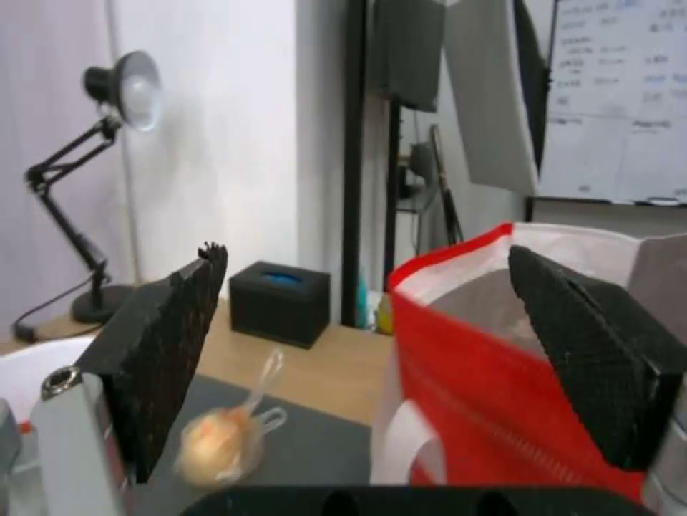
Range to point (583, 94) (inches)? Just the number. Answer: 87.8
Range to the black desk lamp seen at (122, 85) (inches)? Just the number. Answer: 27.3
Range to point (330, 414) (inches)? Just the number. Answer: 22.7
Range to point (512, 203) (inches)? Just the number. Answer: 102.5
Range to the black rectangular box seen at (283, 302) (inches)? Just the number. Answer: 28.9
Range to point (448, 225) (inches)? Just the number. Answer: 107.0
